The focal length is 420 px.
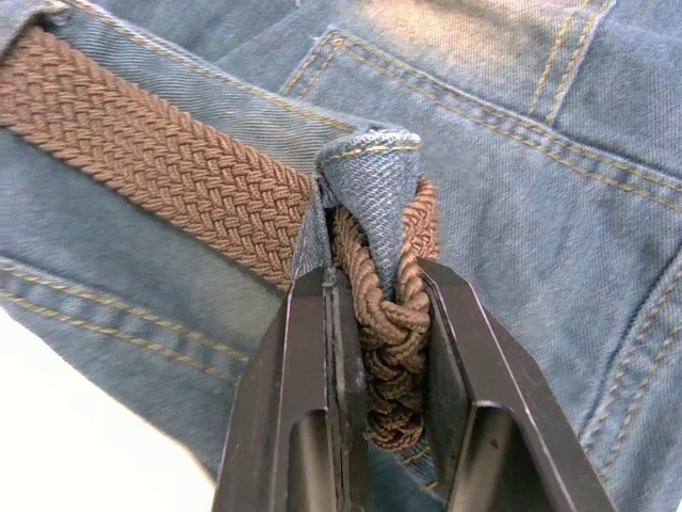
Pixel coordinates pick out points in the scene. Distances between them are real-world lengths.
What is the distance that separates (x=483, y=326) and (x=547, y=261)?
59 mm

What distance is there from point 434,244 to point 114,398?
3.58 inches

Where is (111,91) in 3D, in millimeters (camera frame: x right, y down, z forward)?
(-69, -49, 125)

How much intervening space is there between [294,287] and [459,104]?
95 millimetres

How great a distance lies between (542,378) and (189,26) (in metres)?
0.154

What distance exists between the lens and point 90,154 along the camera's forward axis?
12.0 centimetres

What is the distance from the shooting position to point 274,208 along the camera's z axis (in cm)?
11.1

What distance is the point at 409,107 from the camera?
5.38 inches

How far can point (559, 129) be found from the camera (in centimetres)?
12.7

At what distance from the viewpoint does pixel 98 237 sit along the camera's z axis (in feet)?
0.392

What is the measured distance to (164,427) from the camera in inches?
4.13

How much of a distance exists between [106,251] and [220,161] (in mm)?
41

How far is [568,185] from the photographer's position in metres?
0.123

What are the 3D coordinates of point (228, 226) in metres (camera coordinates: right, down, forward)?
(-0.030, -0.007, 0.113)

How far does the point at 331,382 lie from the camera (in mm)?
60

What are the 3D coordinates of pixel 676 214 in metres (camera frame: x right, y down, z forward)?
(0.093, -0.010, 0.112)

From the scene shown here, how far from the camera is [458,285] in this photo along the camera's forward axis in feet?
0.243

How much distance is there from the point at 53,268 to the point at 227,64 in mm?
85
